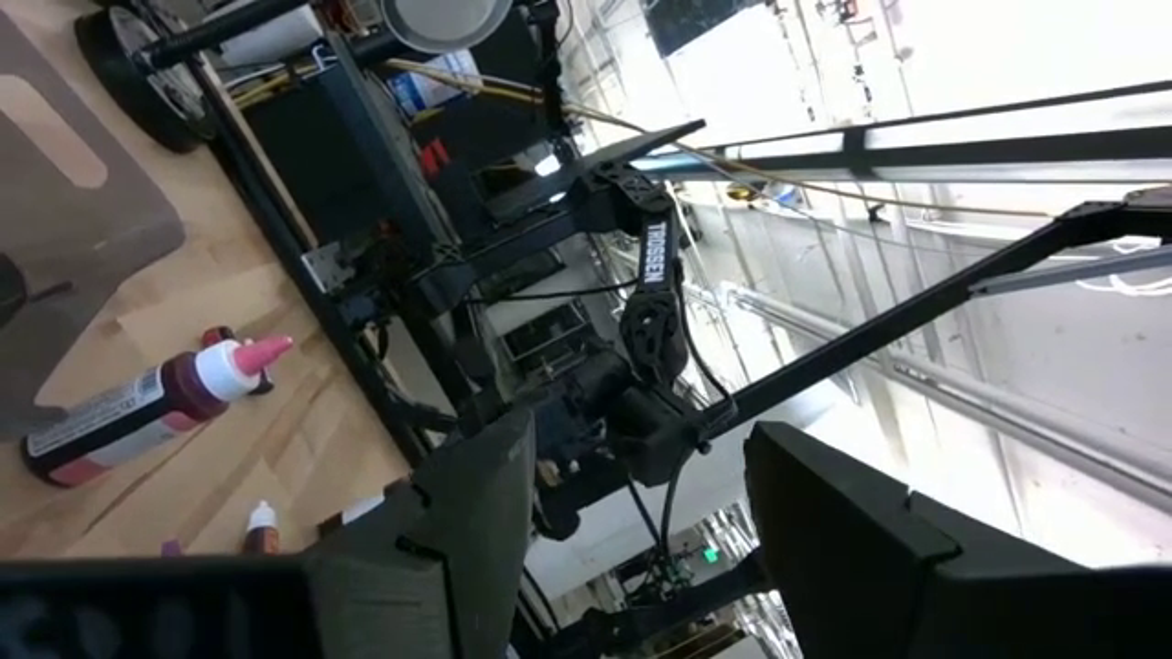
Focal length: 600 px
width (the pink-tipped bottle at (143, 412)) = 1.3 inches
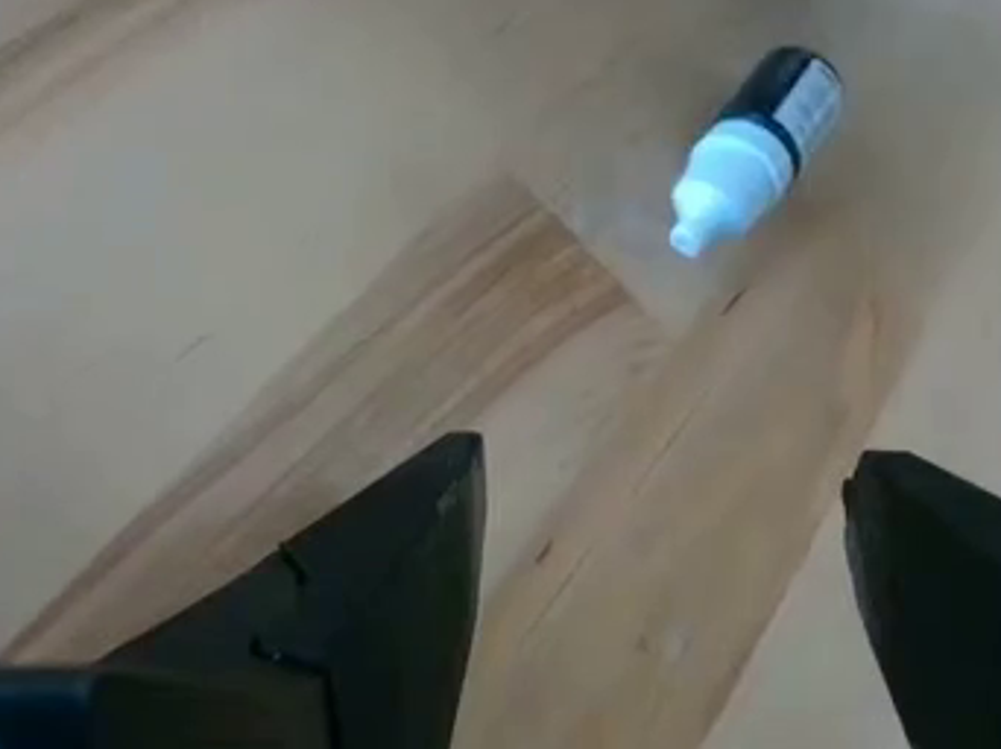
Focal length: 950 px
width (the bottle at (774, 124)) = 0.7 inches
